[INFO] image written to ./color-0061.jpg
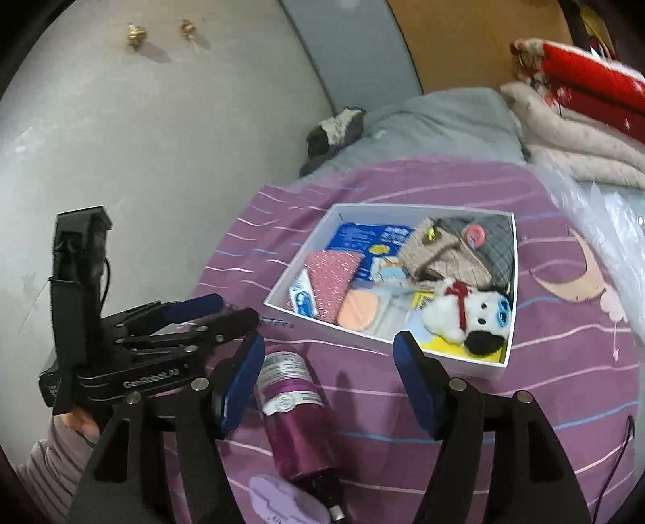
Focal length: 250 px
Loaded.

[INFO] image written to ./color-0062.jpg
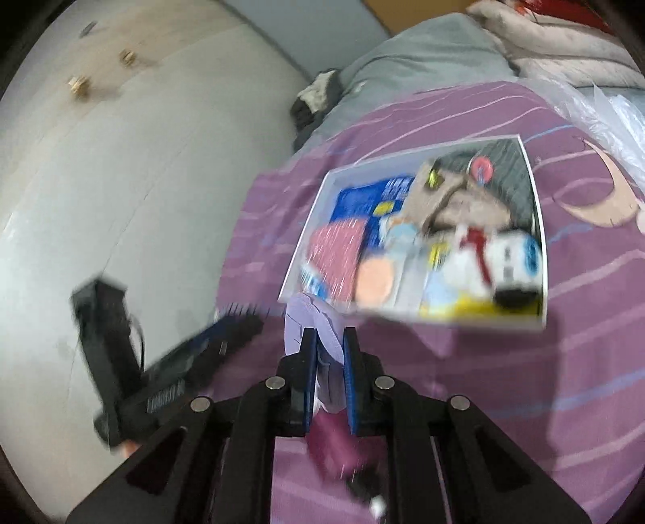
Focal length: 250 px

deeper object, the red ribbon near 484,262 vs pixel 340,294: pixel 340,294
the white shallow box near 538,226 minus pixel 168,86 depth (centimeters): -28.9
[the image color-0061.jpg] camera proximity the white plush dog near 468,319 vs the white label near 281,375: white plush dog
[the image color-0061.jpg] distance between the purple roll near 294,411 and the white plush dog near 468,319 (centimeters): 15.2
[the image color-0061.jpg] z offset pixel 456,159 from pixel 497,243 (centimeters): 18.1
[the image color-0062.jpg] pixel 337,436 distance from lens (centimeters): 14.1
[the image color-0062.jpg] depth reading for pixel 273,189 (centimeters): 46.7
